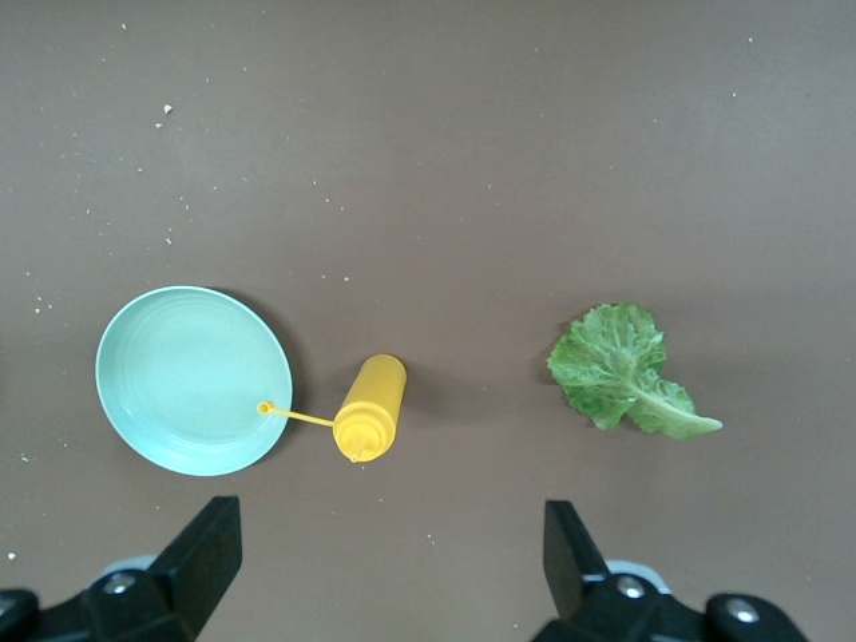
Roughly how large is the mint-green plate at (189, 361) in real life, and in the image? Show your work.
Physical size ≈ 19.8 cm
Opposite edges: (96, 381), (290, 381)
Size in pixels = 290 - 96 = 194 px
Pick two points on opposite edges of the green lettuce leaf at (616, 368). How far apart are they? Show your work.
Physical size ≈ 13.7 cm
Opposite edges: (584, 317), (656, 431)
Size in pixels = sqrt((656 - 584)^2 + (431 - 317)^2) = 135 px
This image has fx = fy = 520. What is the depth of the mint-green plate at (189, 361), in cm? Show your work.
Distance = focal length * physical size / size in pixels = 520 * 19.8 / 194 = 53.1 cm
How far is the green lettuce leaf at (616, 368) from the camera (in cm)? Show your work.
Distance = focal length * physical size / size in pixels = 520 * 13.7 / 135 = 52.8 cm
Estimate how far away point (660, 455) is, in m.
0.538
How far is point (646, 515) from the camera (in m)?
0.552
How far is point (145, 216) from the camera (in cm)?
50.4
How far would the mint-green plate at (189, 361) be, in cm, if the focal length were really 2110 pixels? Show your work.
Distance = focal length * physical size / size in pixels = 2110 * 19.8 / 194 = 215.4 cm
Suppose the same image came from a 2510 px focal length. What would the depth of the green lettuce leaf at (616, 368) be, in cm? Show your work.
Distance = focal length * physical size / size in pixels = 2510 * 13.7 / 135 = 254.7 cm
